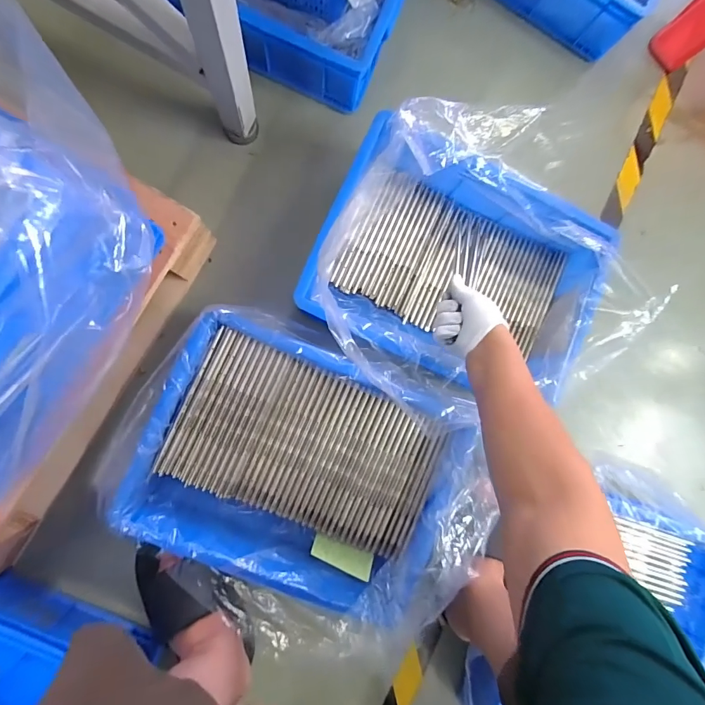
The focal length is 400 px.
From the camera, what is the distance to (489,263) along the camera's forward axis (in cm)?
67.9

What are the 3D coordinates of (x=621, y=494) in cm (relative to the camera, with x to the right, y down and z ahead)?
(39.8, 21.0, 58.4)

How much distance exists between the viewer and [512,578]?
0.320m

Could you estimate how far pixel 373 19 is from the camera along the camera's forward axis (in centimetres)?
56.6

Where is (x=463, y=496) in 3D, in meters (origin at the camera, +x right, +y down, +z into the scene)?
(0.148, 0.191, 0.525)

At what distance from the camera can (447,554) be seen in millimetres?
507

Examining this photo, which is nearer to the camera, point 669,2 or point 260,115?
point 260,115

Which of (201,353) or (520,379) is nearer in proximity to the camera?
(520,379)

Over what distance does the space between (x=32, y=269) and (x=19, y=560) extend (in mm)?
575

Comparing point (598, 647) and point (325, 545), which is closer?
point (598, 647)

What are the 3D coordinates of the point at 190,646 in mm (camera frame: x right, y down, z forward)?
(-208, 378, 508)

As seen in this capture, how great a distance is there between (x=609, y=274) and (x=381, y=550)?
1.677 feet

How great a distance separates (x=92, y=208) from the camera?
0.266 metres

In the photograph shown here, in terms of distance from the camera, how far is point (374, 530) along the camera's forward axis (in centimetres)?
56.6

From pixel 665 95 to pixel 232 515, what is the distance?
3.630 ft

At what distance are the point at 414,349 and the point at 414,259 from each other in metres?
0.181

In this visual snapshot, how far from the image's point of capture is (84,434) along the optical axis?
57.5 cm

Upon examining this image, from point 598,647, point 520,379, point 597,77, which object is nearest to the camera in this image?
point 598,647

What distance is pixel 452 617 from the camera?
559mm

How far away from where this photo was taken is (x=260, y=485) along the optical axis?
55.0 cm

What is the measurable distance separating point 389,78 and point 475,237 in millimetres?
330

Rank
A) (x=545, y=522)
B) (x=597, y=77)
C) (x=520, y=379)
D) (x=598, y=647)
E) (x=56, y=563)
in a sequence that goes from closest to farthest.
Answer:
(x=598, y=647) < (x=545, y=522) < (x=520, y=379) < (x=56, y=563) < (x=597, y=77)

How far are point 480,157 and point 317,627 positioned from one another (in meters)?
0.676
